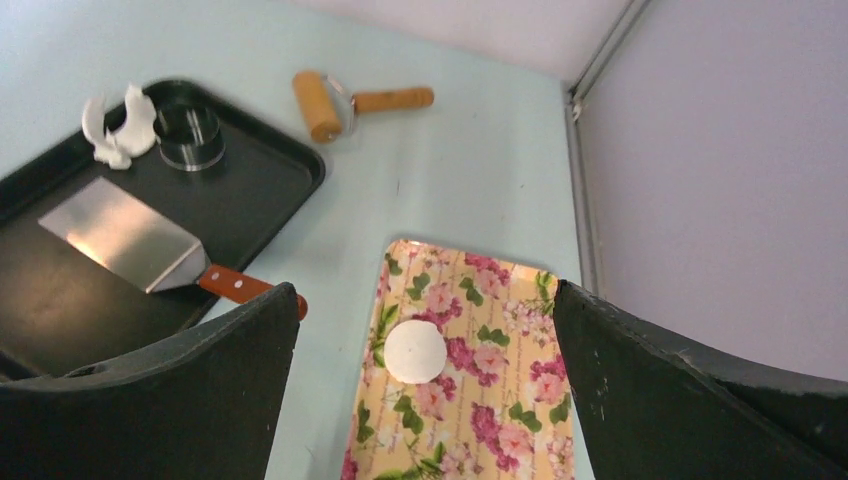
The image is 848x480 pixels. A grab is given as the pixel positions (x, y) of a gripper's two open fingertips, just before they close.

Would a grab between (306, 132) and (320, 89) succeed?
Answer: No

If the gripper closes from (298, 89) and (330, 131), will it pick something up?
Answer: No

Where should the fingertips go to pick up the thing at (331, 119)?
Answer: [[289, 114], [342, 118]]

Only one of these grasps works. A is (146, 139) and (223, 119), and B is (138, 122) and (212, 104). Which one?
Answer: A

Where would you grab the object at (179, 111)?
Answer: [[148, 145], [229, 129]]

